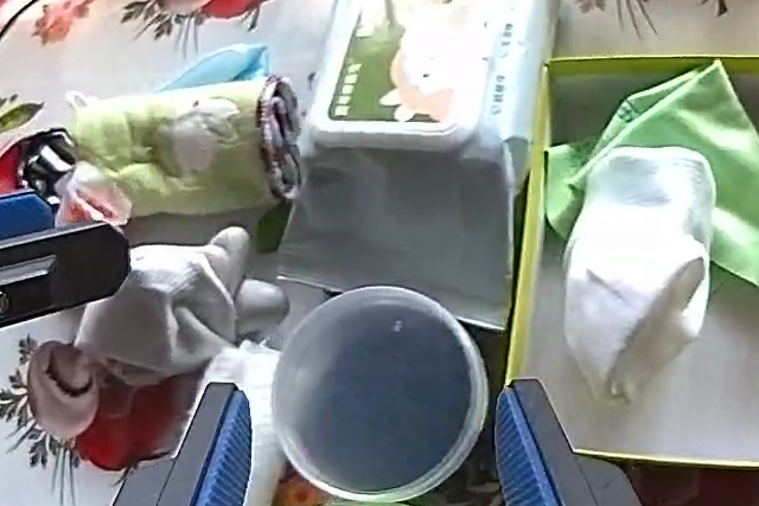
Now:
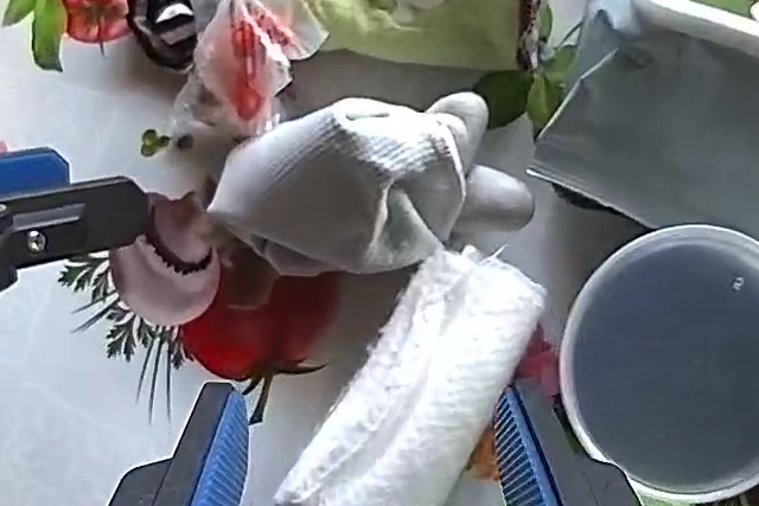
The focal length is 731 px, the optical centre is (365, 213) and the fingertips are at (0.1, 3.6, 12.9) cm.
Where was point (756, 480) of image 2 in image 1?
[436, 482]
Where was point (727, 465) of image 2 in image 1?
[412, 469]
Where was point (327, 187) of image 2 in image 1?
[132, 312]
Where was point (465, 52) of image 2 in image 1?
[242, 197]
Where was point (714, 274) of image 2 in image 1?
[379, 324]
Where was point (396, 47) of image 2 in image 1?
[193, 203]
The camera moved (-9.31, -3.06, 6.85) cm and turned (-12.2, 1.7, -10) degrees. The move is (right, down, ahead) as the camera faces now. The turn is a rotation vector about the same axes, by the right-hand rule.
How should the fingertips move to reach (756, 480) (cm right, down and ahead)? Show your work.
In image 1: (436, 482)
Lens distortion: too large to triangulate
Depth by eye ≈ 15.4 cm
Right of the camera ≈ 9.7 cm
Down from the camera ≈ 6.6 cm
From the fingertips = (right, down, depth) - fingertips = (9.7, 6.6, 15.4) - (0.1, 3.6, 12.9) = (9.6, 3.0, 2.5) cm
Would closing now pinch that exact spot? no
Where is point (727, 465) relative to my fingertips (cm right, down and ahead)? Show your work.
In image 1: (412, 469)
Lens distortion: too large to triangulate
Depth by eye ≈ 15.9 cm
Right of the camera ≈ 9.1 cm
Down from the camera ≈ 6.3 cm
From the fingertips = (right, down, depth) - fingertips = (9.1, 6.3, 15.9) - (0.1, 3.6, 12.9) = (9.0, 2.7, 3.0) cm
Would closing now pinch that exact spot? no
